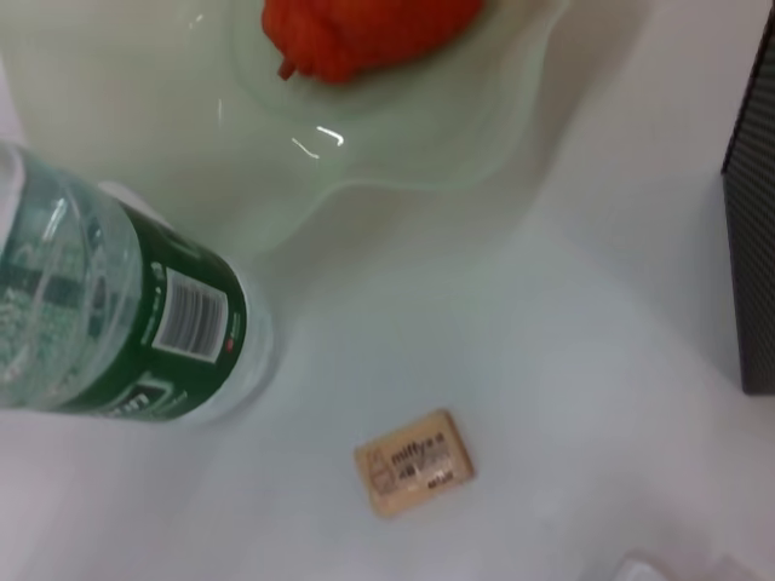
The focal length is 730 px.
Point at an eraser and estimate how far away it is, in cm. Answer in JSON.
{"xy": [414, 460], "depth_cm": 22.1}
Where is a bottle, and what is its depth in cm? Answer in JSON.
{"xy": [115, 328], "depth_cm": 17.2}
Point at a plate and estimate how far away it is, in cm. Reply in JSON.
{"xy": [400, 145], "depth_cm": 25.6}
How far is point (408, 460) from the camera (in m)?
0.221
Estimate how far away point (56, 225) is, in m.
0.157
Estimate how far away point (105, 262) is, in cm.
16.8
